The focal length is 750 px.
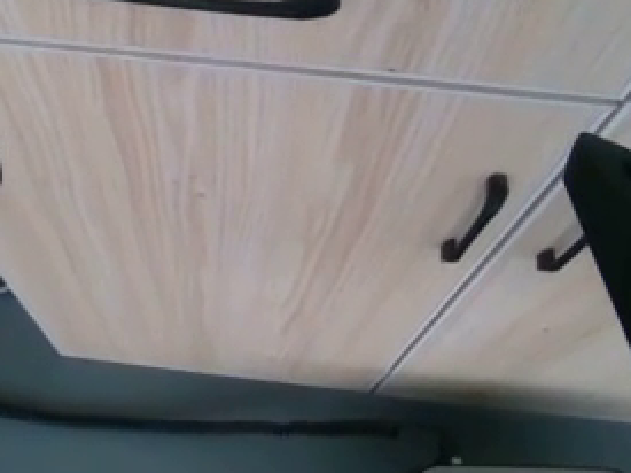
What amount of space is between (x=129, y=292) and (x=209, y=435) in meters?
0.37

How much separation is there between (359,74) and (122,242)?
305mm

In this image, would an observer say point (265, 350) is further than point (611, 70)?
Yes

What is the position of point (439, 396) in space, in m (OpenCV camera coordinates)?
(0.161, 0.211, 1.055)

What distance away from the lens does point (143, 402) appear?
104.2 centimetres

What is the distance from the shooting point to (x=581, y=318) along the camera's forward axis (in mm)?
739

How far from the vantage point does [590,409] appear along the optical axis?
3.466ft

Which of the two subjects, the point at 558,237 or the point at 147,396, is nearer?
the point at 558,237

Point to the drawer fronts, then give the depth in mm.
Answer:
(187, 196), 549 mm

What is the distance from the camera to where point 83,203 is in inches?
22.42

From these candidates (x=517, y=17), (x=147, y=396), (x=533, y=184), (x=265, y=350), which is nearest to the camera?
(x=517, y=17)

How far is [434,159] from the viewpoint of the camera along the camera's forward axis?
0.49m

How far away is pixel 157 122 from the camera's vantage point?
18.17 inches

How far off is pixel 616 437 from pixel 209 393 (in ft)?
1.85

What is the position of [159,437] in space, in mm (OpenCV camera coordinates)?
(-214, 271, 1031)

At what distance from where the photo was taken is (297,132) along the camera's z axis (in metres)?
0.46

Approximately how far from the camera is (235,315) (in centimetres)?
79.6

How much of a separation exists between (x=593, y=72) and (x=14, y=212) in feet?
1.42
